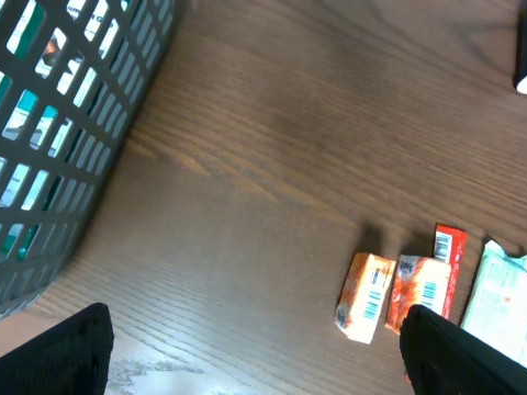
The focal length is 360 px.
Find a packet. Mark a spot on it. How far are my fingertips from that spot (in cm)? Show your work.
Where the fingertips would meet: pixel (250, 324), depth ≈ 9.5 cm
Packet: pixel (367, 283), depth ≈ 30.7 cm
Ahead = object depth - fingertip depth = 30.7 - 9.5 = 21.2 cm
Right of the fingertips ≈ 9.8 cm
Down from the fingertips ≈ 4.0 cm
Distance = √(ahead² + right² + down²) = √(21.2² + 9.8² + 4.0²) = 23.7 cm
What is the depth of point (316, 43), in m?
0.39
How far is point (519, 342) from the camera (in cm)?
33.4
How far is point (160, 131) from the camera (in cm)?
37.3
